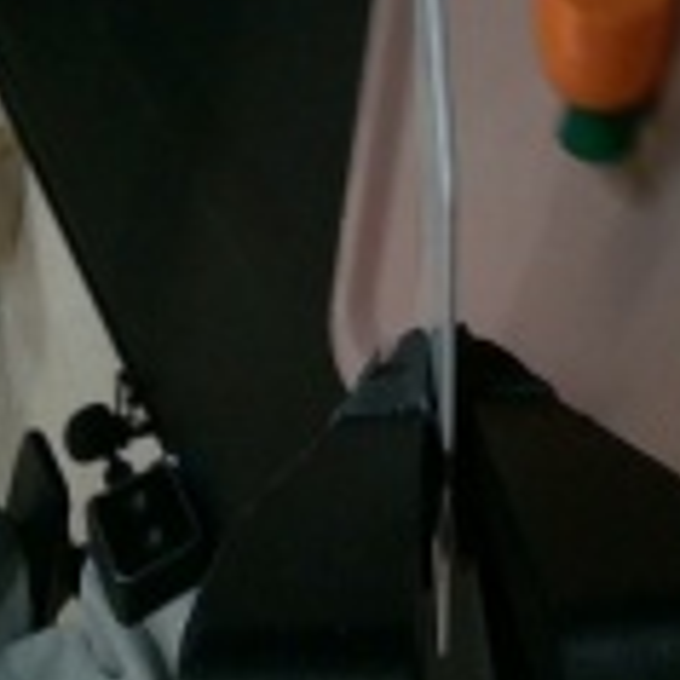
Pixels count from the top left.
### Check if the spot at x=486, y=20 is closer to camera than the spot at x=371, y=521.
no

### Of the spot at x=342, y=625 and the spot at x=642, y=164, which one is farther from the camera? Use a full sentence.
Comparing the spot at x=642, y=164 with the spot at x=342, y=625, the object at greater depth is the spot at x=642, y=164.

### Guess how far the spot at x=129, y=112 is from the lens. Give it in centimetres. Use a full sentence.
From the viewpoint of this photo, the spot at x=129, y=112 is 47.2 centimetres away.

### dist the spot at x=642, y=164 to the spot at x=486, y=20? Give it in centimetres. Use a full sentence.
The spot at x=642, y=164 and the spot at x=486, y=20 are 6.2 centimetres apart.

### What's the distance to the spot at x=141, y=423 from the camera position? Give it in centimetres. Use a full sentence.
The picture puts the spot at x=141, y=423 at a depth of 48.8 centimetres.

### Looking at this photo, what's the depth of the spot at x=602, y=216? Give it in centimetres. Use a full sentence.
The spot at x=602, y=216 appears at a camera distance of 23.6 centimetres.

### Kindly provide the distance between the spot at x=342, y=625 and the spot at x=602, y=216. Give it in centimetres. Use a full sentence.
The distance of the spot at x=342, y=625 from the spot at x=602, y=216 is about 17.8 centimetres.

